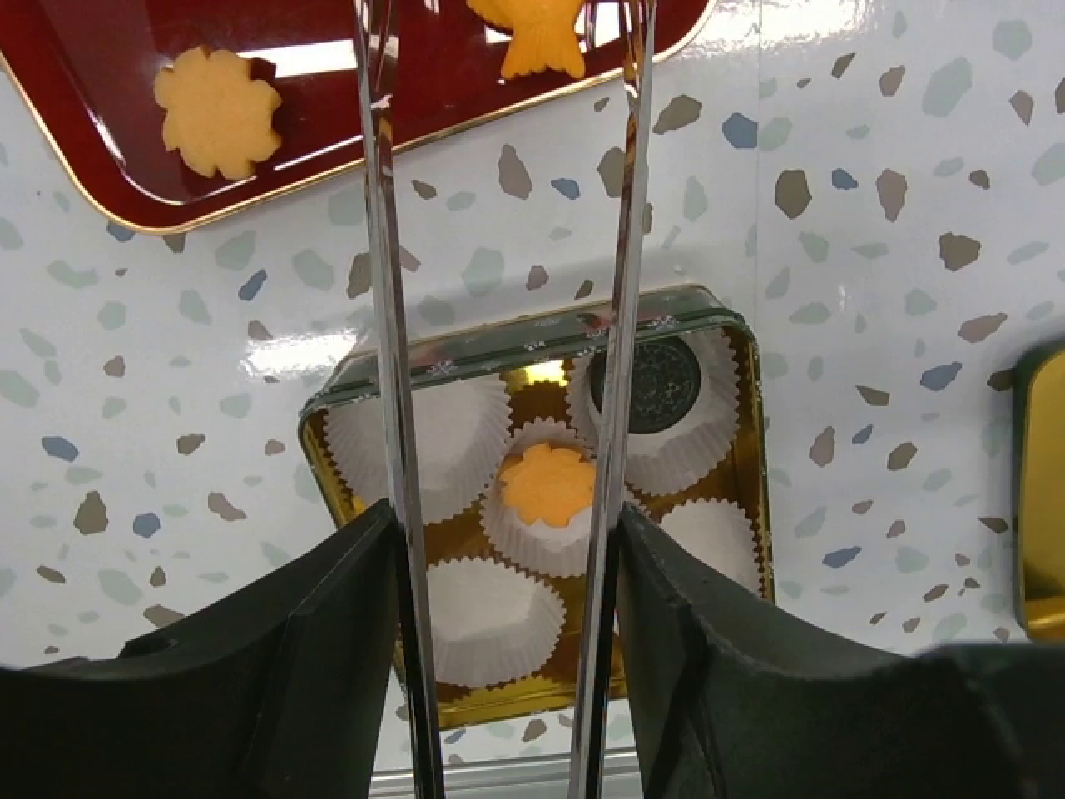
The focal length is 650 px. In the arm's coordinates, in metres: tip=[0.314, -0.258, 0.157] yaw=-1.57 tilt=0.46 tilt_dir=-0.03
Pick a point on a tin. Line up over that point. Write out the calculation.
Tin: at (500, 337)
Spot straight below the gripper: (513, 379)
Error right in the image ~ -0.006 m
Error up in the image ~ 0.007 m
Image right, in the arm's axes = (cos(yaw), sin(yaw)) = (cos(-1.57), sin(-1.57)) = (0.001, -1.000)
Image up, in the arm's axes = (-sin(yaw), cos(yaw)) = (1.000, 0.001)
Move = error right * image right + error up * image up = -0.006 * (0.001, -1.000) + 0.007 * (1.000, 0.001) = (0.007, 0.006) m
Target = tip + move = (0.314, -0.258) + (0.007, 0.006) = (0.321, -0.252) m
Distance to move = sqrt(0.007**2 + 0.006**2) = 0.009 m
Lined up already (within 0.02 m)? 0.009 < 0.02, so yes
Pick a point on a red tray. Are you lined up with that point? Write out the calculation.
Red tray: at (100, 100)
Spot straight below the gripper: (513, 379)
Error right in the image ~ -0.152 m
Error up in the image ~ 0.091 m
Image right, in the arm's axes = (cos(yaw), sin(yaw)) = (cos(-1.57), sin(-1.57)) = (0.001, -1.000)
Image up, in the arm's axes = (-sin(yaw), cos(yaw)) = (1.000, 0.001)
Move = error right * image right + error up * image up = -0.152 * (0.001, -1.000) + 0.091 * (1.000, 0.001) = (0.091, 0.152) m
Target = tip + move = (0.314, -0.258) + (0.091, 0.152) = (0.405, -0.106) m
Distance to move = sqrt(0.091**2 + 0.152**2) = 0.177 m
Lined up (within 0.02 m)? 0.177 >= 0.02, so no
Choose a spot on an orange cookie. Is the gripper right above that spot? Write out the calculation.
Orange cookie: at (548, 483)
Spot straight below the gripper: (513, 379)
Error right in the image ~ 0.014 m
Error up in the image ~ -0.060 m
Image right, in the arm's axes = (cos(yaw), sin(yaw)) = (cos(-1.57), sin(-1.57)) = (0.001, -1.000)
Image up, in the arm's axes = (-sin(yaw), cos(yaw)) = (1.000, 0.001)
Move = error right * image right + error up * image up = 0.014 * (0.001, -1.000) + (-0.060) * (1.000, 0.001) = (-0.060, -0.014) m
Target = tip + move = (0.314, -0.258) + (-0.060, -0.014) = (0.254, -0.272) m
Distance to move = sqrt((-0.060)**2 + (-0.014)**2) = 0.062 m
Lined up (within 0.02 m)? 0.062 >= 0.02, so no
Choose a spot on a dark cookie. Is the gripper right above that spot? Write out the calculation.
Dark cookie: at (649, 383)
Spot straight below the gripper: (513, 379)
Error right in the image ~ 0.055 m
Error up in the image ~ -0.014 m
Image right, in the arm's axes = (cos(yaw), sin(yaw)) = (cos(-1.57), sin(-1.57)) = (0.001, -1.000)
Image up, in the arm's axes = (-sin(yaw), cos(yaw)) = (1.000, 0.001)
Move = error right * image right + error up * image up = 0.055 * (0.001, -1.000) + (-0.014) * (1.000, 0.001) = (-0.014, -0.055) m
Target = tip + move = (0.314, -0.258) + (-0.014, -0.055) = (0.300, -0.313) m
Distance to move = sqrt((-0.014)**2 + (-0.055)**2) = 0.057 m
Lined up (within 0.02 m)? 0.057 >= 0.02, so no
